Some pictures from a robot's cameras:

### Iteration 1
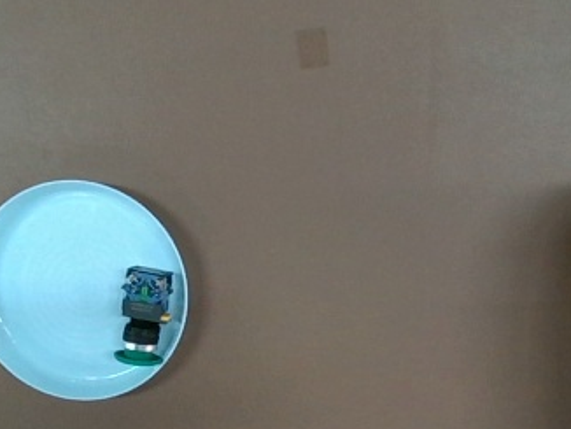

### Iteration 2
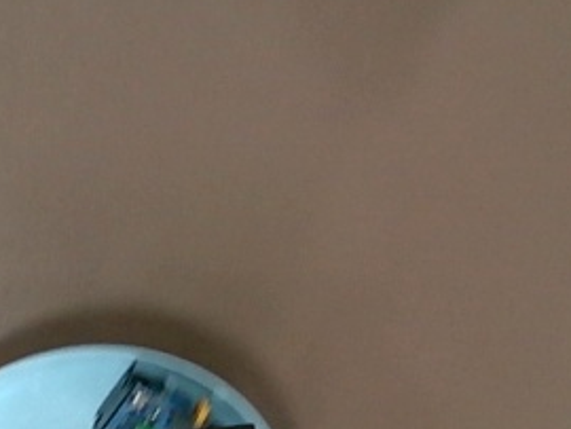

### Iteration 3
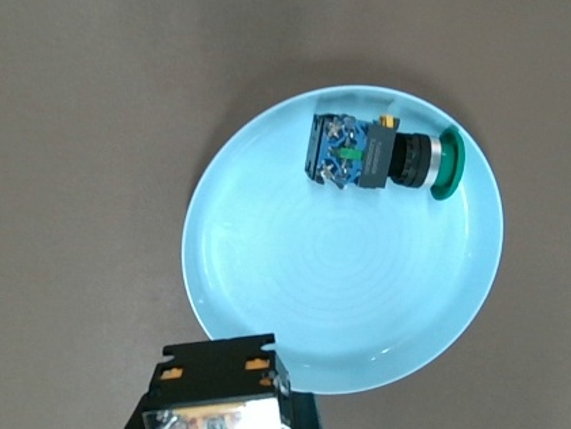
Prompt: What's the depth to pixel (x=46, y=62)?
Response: 0.264 meters

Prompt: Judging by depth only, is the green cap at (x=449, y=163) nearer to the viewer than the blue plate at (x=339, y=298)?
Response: yep


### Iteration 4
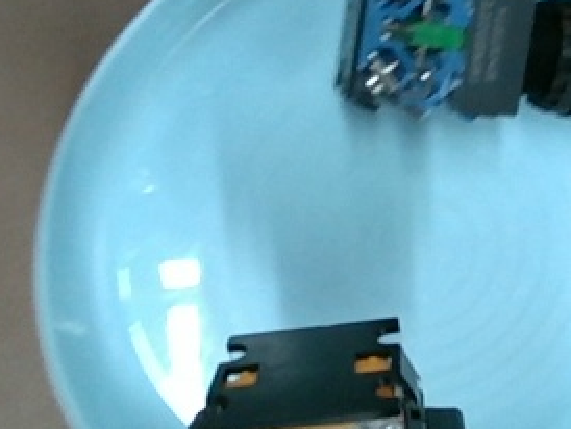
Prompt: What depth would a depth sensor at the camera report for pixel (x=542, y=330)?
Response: 0.226 meters

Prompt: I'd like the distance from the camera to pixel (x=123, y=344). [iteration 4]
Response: 0.213 meters

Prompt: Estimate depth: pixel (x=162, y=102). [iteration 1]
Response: 0.567 meters

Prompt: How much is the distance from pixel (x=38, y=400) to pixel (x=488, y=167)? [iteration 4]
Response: 0.131 meters

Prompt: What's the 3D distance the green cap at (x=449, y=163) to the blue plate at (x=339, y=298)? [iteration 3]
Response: 0.105 meters

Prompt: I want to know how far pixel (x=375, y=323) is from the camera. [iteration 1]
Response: 0.561 meters

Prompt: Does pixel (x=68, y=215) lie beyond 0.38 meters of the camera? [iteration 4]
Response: nope

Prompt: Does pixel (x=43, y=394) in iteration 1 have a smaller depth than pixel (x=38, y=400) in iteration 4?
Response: nope

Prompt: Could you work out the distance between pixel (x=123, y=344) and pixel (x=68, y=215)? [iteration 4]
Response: 0.040 meters

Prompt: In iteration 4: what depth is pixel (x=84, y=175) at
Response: 0.192 meters

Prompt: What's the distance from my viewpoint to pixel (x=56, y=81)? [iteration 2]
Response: 0.339 meters

